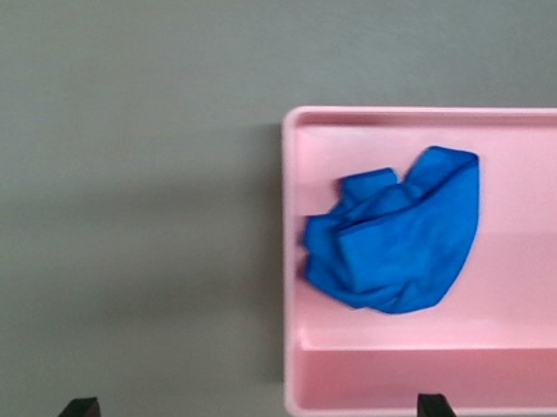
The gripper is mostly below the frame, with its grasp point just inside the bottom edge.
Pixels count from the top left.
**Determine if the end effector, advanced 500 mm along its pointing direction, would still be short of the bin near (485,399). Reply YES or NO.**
NO

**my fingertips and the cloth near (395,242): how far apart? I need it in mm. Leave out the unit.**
313

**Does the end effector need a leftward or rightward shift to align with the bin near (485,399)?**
right

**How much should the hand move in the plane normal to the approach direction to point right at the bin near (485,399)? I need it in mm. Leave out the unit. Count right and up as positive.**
172, -129

